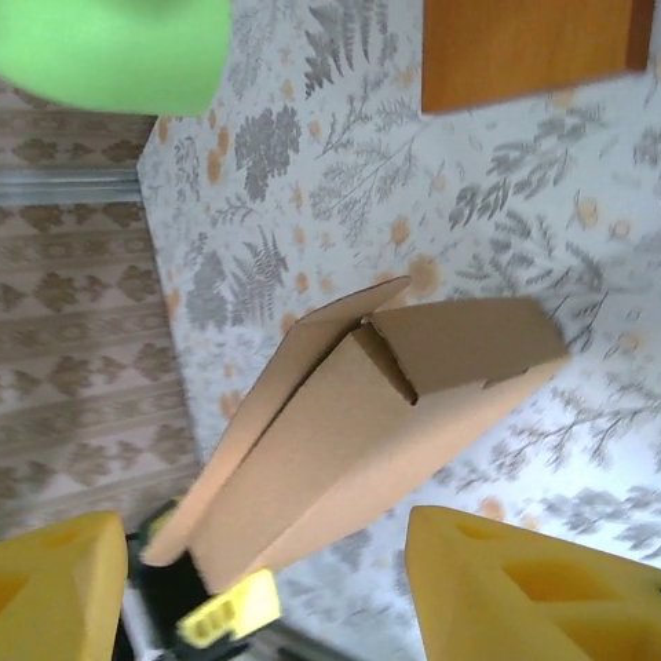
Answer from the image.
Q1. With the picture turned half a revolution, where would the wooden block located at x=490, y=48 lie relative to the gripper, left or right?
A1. Left

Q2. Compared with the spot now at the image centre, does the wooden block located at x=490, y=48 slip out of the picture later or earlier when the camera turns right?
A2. Later

